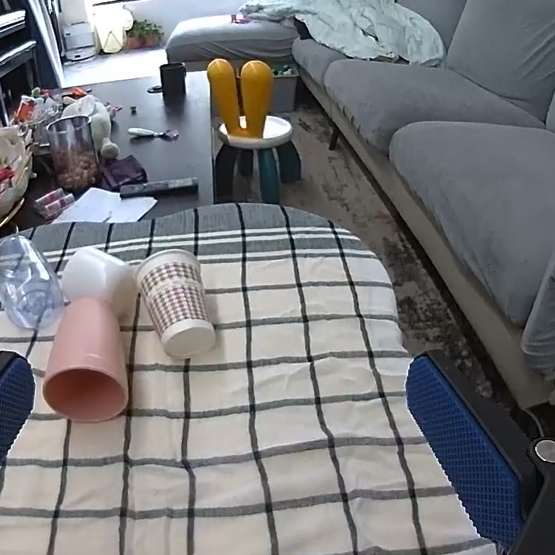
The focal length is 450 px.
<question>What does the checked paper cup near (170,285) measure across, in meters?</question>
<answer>The checked paper cup near (170,285): about 0.055 meters.</answer>
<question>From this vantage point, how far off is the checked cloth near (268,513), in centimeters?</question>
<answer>Maybe 27.9 centimeters.</answer>
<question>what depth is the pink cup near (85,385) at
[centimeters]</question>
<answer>36.7 centimeters from the camera.</answer>
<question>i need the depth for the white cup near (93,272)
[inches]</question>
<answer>I'd say 17.4 inches.</answer>
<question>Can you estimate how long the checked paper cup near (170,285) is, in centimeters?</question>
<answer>Estimated 10.5 centimeters.</answer>
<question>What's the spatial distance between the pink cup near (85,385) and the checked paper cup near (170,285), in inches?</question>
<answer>The distance is about 4.8 inches.</answer>
